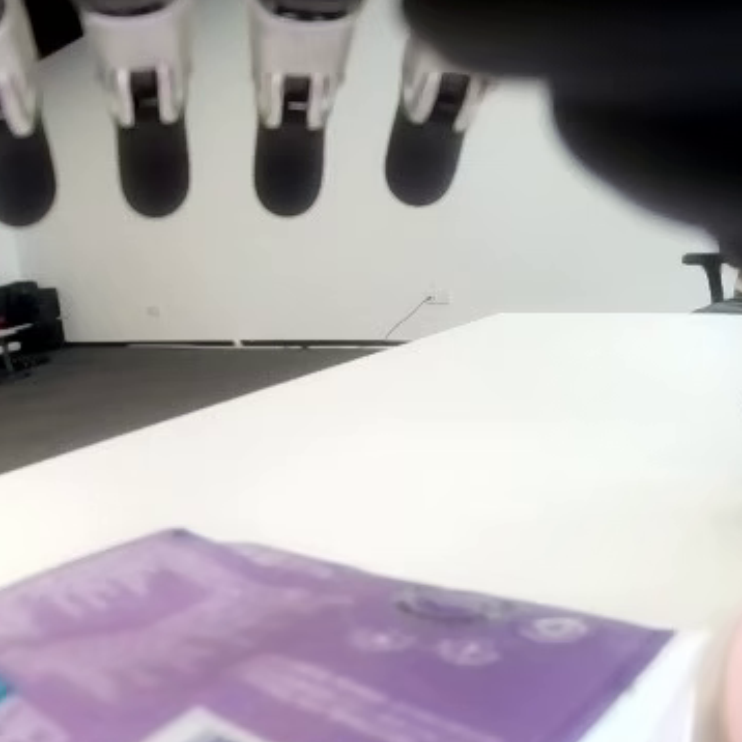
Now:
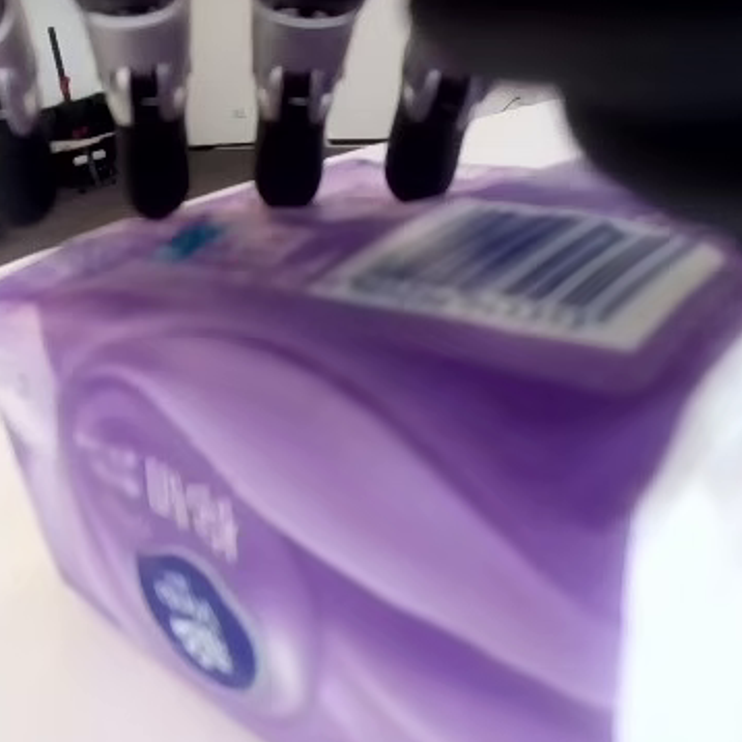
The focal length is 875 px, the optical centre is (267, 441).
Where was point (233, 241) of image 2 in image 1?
[8, 723]
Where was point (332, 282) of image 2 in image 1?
out of view
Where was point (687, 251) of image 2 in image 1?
out of view
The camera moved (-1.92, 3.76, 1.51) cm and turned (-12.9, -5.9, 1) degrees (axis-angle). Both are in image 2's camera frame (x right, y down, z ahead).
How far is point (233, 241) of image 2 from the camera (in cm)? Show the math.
Match in image 1: (8, 723)
Lens distortion: too large to triangulate
Estimated depth ≈ 10.7 cm
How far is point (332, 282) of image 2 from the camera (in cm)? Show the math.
Match in image 1: out of view, so can't triangulate
Estimated depth ≈ 8.4 cm
